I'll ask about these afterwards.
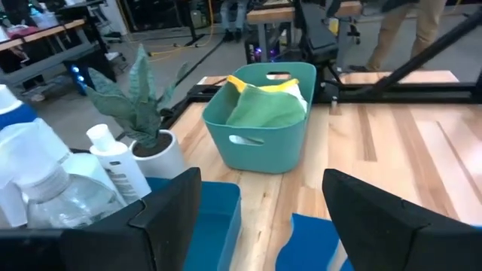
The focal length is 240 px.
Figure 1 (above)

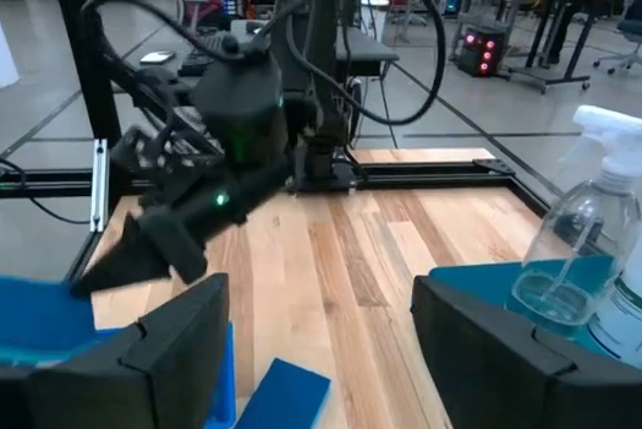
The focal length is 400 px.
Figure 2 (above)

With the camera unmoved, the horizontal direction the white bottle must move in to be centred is left.
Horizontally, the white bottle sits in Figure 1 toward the left.
